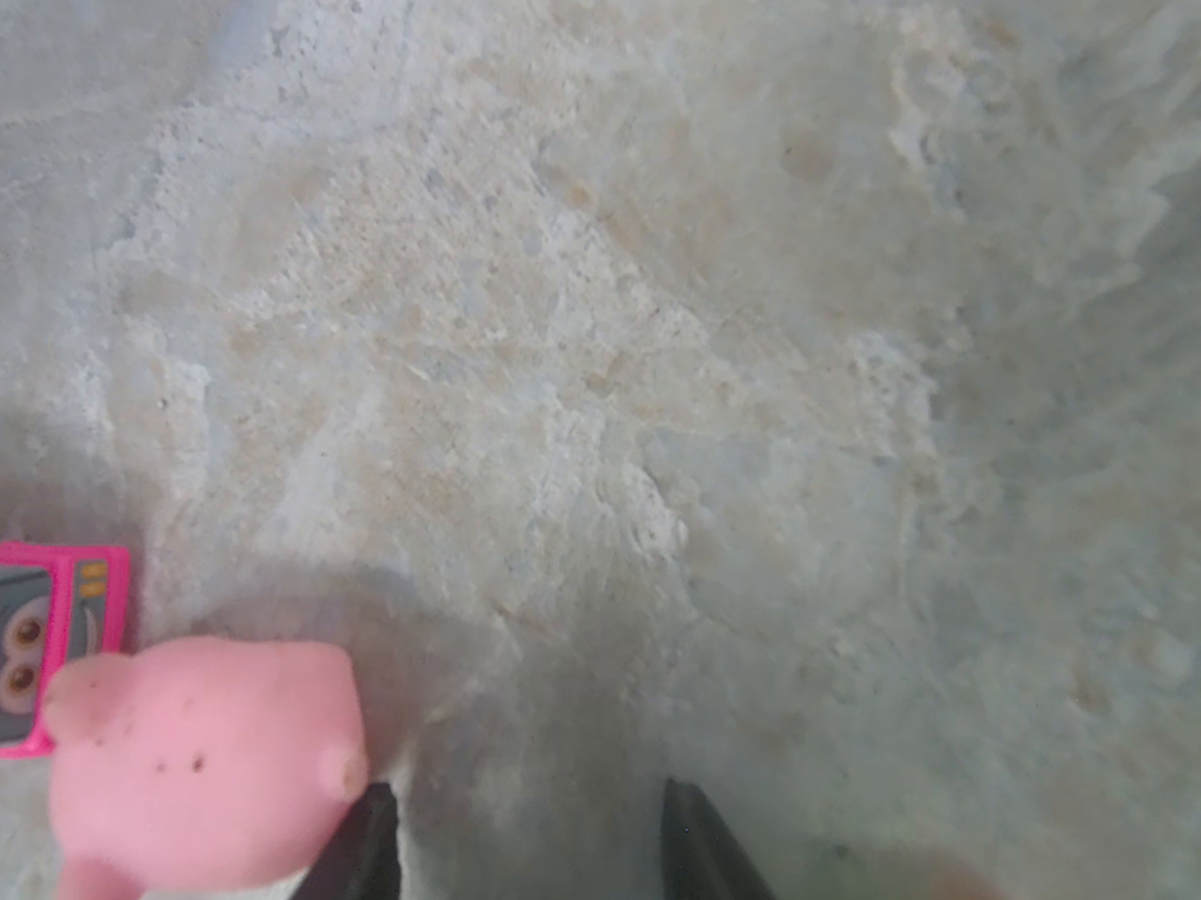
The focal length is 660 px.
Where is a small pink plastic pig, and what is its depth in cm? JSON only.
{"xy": [211, 736], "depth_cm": 8.3}
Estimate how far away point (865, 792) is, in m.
0.096
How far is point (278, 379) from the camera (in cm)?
11.3
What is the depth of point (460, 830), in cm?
10.2
